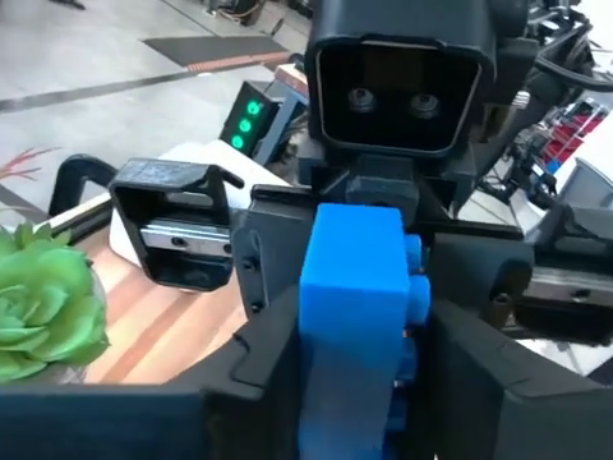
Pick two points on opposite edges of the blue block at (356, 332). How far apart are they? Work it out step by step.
Actual size ≈ 2.0 cm
Edge pixels: (299, 332), (402, 332)
Apparent size = 402 − 299 = 103 px
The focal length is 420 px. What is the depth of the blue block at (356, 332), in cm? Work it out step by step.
Distance from the camera = focal length × actual size / apparent size = 420 × 2.0 / 103 = 8.2 cm
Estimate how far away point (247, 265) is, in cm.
14.7
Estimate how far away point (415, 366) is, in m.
0.090
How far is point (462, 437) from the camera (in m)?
0.075
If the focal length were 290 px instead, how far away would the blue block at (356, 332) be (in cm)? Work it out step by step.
Distance from the camera = focal length × actual size / apparent size = 290 × 2.0 / 103 = 5.6 cm
